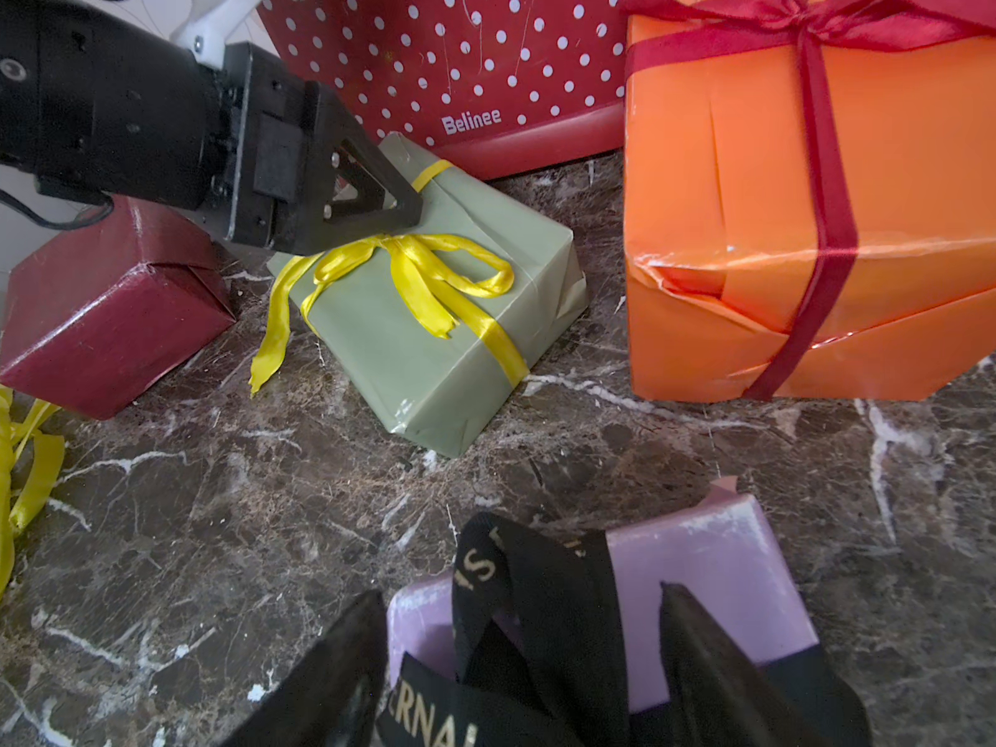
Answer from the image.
(1) In the image, which vertical direction moves the gripper toward the yellow ribbon @ (431, 286)?
A. down B. up
Solution: B
(2) jaws right of the yellow ribbon @ (431, 286)?
A. Yes B. No
Solution: A
(3) What should the robot do to move the yellow ribbon @ (431, 286) to where the olive green box @ (434, 385) is? Give the distances along the camera's left/right, up/down and forward/back.
A. 0.5 cm right, 4.7 cm up, 1.3 cm back B. 0.5 cm right, 4.7 cm down, 1.3 cm back
Solution: B
